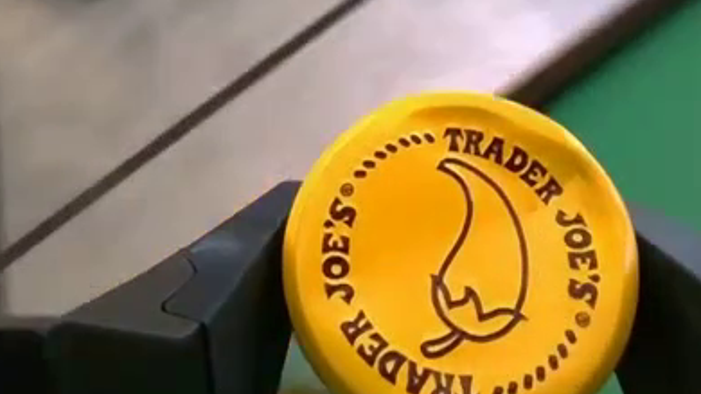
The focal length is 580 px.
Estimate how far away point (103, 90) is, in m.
2.098
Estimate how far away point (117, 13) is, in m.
2.380
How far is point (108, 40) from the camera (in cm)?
228.0
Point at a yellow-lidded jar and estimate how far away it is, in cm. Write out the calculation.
Location: (459, 256)
Edge pixels: (281, 261), (638, 261)
Apparent size = 638 − 281 = 357 px
Physical size ≈ 4.8 cm
Distance from the camera = focal length × physical size ÷ apparent size = 580 × 4.8 ÷ 357 = 7.8 cm
